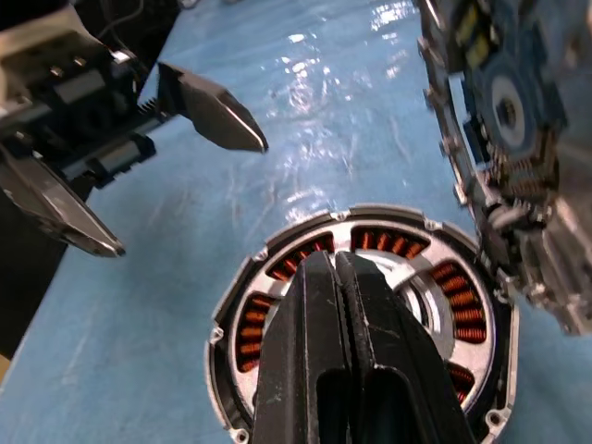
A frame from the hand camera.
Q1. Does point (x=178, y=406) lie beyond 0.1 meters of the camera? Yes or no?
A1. yes

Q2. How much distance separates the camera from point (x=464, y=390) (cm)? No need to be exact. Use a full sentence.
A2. Measured from the camera, point (x=464, y=390) is 10 centimeters away.

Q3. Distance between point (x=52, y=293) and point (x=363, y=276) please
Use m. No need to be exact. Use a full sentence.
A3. The distance separating point (x=52, y=293) and point (x=363, y=276) is roughly 0.24 meters.

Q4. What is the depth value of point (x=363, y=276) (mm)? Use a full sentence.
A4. In camera coordinates, point (x=363, y=276) has a depth of 80 millimeters.

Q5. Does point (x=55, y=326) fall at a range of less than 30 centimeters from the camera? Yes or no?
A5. yes

